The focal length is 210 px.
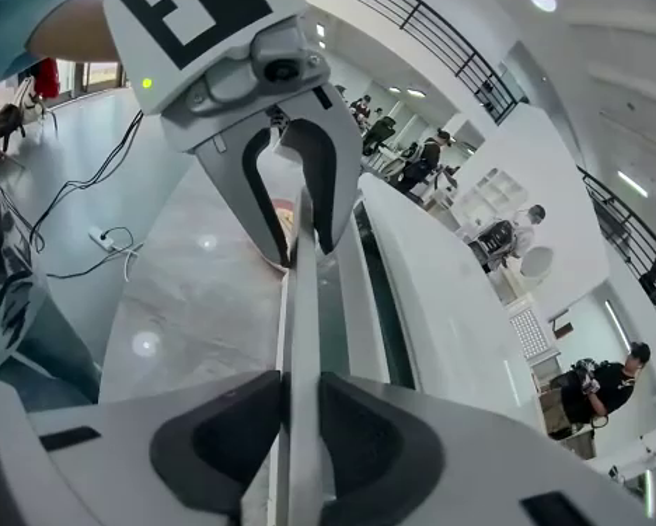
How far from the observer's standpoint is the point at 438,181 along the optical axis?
4196mm

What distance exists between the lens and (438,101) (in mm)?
3941

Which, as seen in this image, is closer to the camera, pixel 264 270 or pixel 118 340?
pixel 118 340

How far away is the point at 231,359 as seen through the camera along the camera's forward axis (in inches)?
11.21

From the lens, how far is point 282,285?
43.6 cm

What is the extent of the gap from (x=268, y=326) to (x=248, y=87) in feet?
1.14

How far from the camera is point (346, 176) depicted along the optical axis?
13.6 cm

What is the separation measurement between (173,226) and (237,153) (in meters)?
0.35

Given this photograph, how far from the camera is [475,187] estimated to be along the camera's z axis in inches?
147.45

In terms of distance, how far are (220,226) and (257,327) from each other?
0.804ft

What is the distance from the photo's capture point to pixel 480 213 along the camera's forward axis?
3496 mm

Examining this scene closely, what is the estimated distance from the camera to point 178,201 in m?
0.40

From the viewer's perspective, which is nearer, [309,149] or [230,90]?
[230,90]

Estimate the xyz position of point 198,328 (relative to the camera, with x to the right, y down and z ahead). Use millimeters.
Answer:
(-196, 101, 279)

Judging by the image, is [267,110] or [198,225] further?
[198,225]

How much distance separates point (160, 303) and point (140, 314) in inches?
1.36

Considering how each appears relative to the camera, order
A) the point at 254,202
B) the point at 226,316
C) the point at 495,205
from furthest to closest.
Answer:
the point at 495,205 → the point at 226,316 → the point at 254,202

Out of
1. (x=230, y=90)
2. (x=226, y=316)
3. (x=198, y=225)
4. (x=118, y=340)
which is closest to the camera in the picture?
(x=230, y=90)

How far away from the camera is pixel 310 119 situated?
115mm

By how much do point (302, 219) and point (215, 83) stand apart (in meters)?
0.11

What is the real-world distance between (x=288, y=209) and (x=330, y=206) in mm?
408

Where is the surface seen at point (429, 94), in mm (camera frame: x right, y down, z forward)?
(2383, -3783, 3897)

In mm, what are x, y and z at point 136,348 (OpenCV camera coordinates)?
(-253, 115, 205)
